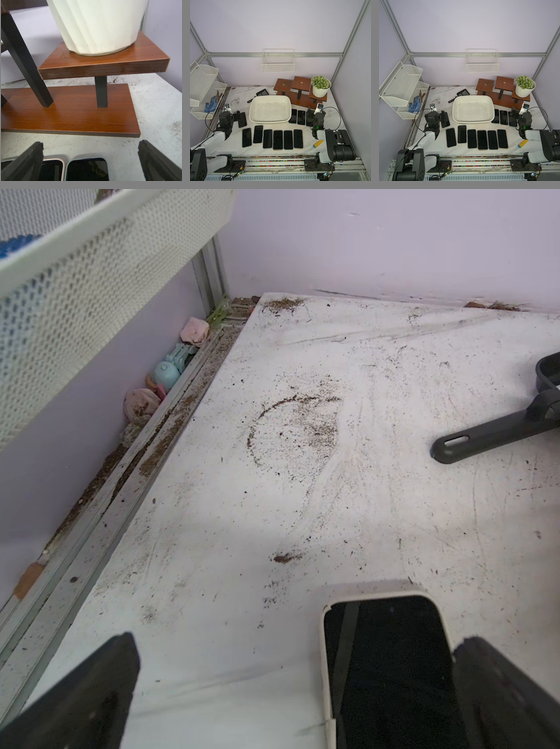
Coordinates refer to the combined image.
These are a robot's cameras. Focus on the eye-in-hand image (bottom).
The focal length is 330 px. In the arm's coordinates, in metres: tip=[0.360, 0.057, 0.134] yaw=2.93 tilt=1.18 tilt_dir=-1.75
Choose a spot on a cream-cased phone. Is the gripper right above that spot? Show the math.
Cream-cased phone: at (385, 668)
Going straight down, the gripper lands at: (313, 710)
Offset right in the picture ≈ 0.041 m
Offset up in the picture ≈ 0.017 m
Picture right, in the arm's axes = (cos(yaw), sin(yaw)) = (cos(2.93), sin(2.93)) = (-0.978, 0.210)
Picture up, in the arm's axes = (-sin(yaw), cos(yaw)) = (-0.210, -0.978)
Move = offset right * picture right + offset up * picture up = 0.041 * (-0.978, 0.210) + 0.017 * (-0.210, -0.978) = (-0.044, -0.008) m
Goal = tip + move = (0.360, 0.057) + (-0.044, -0.008) = (0.316, 0.049) m
Length of the move = sqrt((-0.044)^2 + (-0.008)^2) = 0.045 m
Lined up (within 0.02 m)? 0.045 >= 0.02, so no
